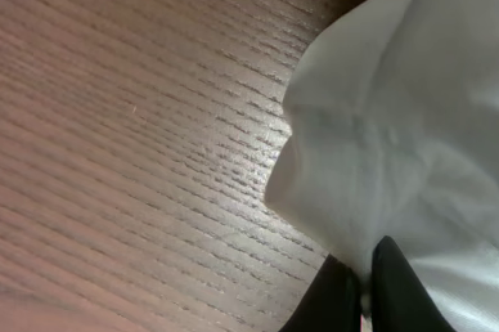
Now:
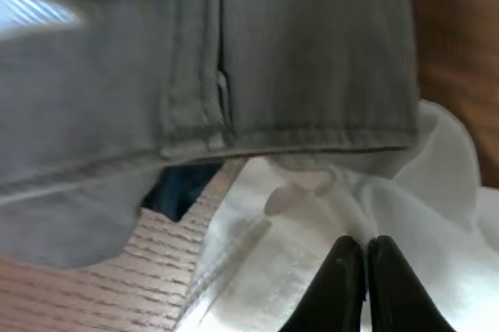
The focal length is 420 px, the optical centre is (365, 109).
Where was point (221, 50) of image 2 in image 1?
moved
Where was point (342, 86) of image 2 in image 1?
moved
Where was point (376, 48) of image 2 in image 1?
moved
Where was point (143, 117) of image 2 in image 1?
moved
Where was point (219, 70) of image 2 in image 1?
moved
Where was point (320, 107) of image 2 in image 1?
moved
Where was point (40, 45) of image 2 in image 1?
out of view
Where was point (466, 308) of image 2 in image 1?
out of view
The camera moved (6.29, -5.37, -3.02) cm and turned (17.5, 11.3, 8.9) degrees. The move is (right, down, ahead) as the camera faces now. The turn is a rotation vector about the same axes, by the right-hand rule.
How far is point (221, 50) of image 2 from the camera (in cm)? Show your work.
Match in image 1: it moved, so can't triangulate
Estimated depth ≈ 6.9 cm
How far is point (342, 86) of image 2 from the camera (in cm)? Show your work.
Match in image 1: it moved, so can't triangulate
Estimated depth ≈ 7.5 cm
